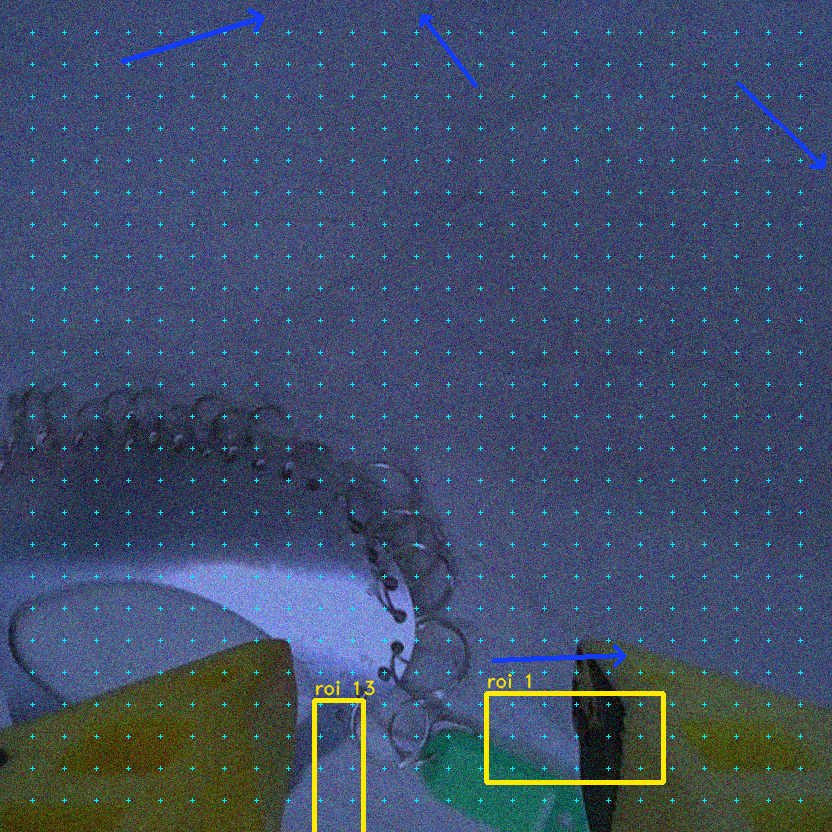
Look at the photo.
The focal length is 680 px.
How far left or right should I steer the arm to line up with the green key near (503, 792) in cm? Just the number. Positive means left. -2.1
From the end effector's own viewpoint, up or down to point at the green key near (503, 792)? down
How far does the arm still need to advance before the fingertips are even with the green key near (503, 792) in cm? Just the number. 5.5
